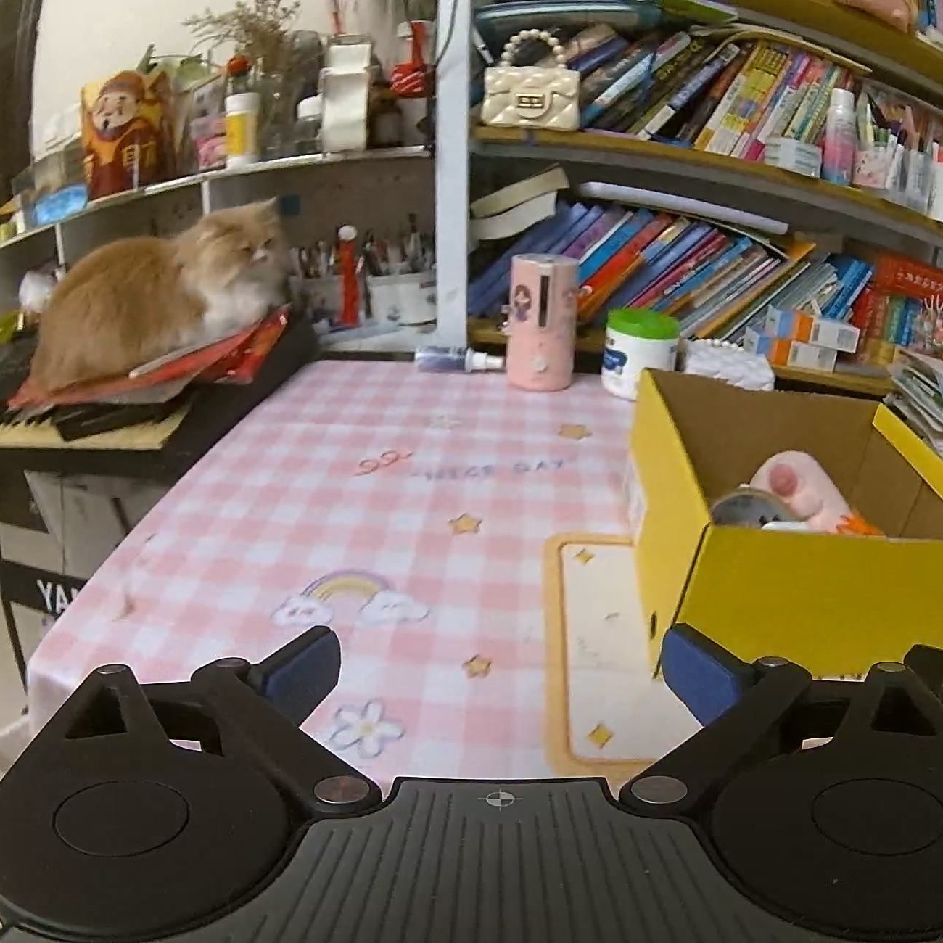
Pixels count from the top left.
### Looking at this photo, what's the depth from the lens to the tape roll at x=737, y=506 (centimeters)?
About 36.1 cm.

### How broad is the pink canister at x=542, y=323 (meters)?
Approximately 0.084 m.

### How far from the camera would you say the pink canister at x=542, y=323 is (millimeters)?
Depth: 631 mm.

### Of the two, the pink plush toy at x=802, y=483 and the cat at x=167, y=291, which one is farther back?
The cat is deeper.

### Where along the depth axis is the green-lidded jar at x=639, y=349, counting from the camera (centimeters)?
Maybe 62.8 cm.

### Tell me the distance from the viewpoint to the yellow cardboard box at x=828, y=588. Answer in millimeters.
263 mm, roughly.

